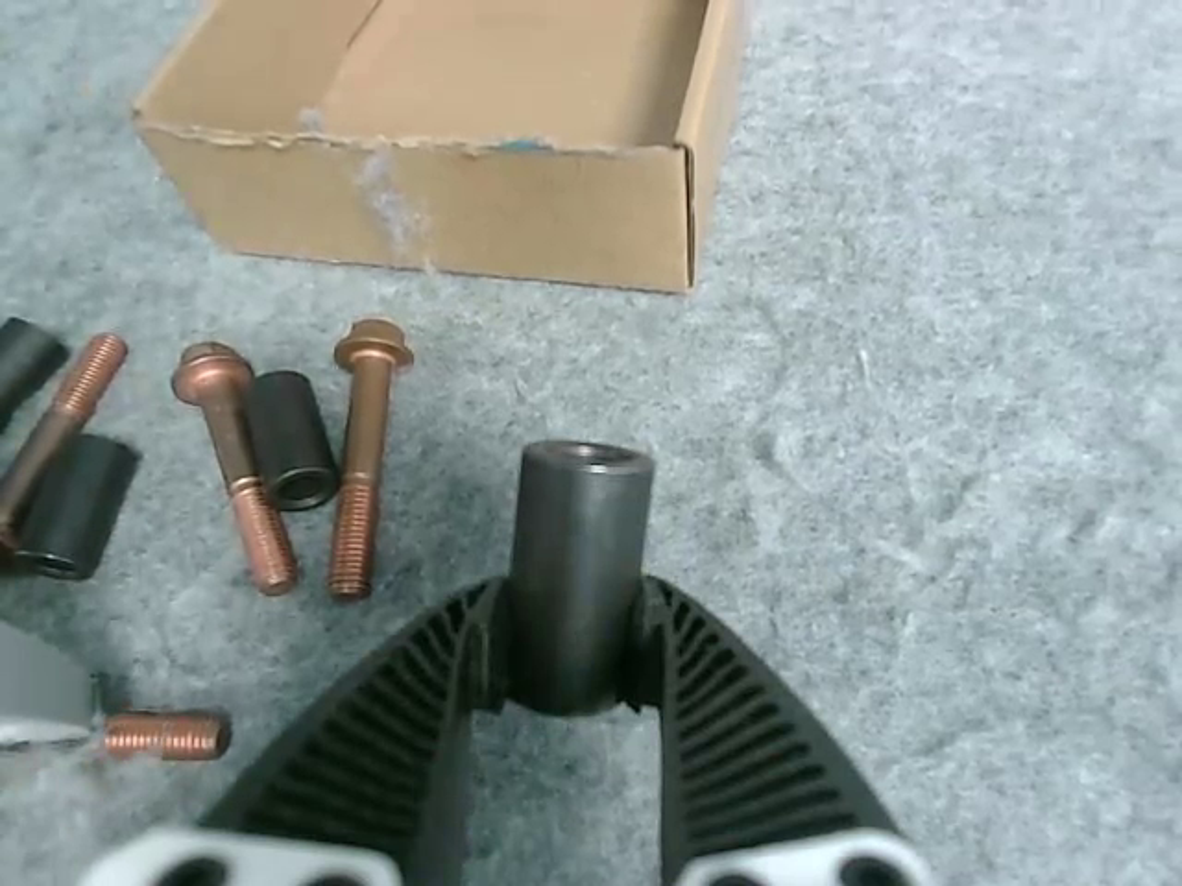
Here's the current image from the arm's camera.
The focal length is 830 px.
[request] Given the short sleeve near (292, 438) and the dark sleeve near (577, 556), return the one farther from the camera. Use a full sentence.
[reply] Looking at the short sleeve near (292, 438) and the dark sleeve near (577, 556), the one further back is the short sleeve.
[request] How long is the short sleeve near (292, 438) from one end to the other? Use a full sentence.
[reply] The maximum extent of the short sleeve near (292, 438) is roughly 3.8 centimeters.
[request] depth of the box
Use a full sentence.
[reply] In camera coordinates, the box has a depth of 21.7 centimeters.
